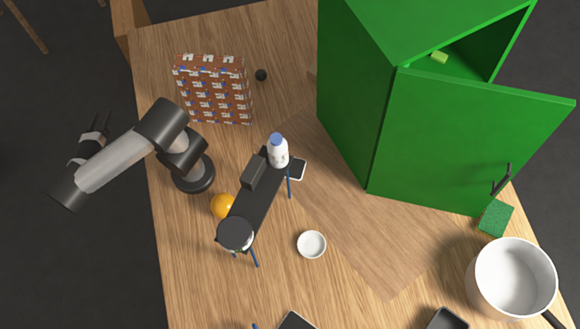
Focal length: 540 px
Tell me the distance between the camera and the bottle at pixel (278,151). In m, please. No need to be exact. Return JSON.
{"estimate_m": 1.3}
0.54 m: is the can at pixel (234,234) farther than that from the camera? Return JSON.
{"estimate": true}
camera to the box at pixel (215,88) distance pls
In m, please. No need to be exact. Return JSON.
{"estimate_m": 1.5}
